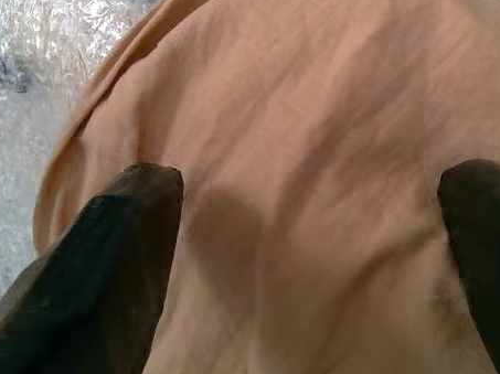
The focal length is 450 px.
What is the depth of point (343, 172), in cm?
10.5
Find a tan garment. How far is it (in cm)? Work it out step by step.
Location: (325, 66)
Edges: (97, 75), (461, 288)
Span in pixels = sqrt((461 - 97)^2 + (288 - 75)^2) = 422 px
Real span: about 10.3 cm
Depth = focal length * real span / span in pixels = 450 * 10.3 / 422 = 11.0 cm
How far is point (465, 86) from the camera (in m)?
0.105
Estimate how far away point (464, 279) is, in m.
0.096
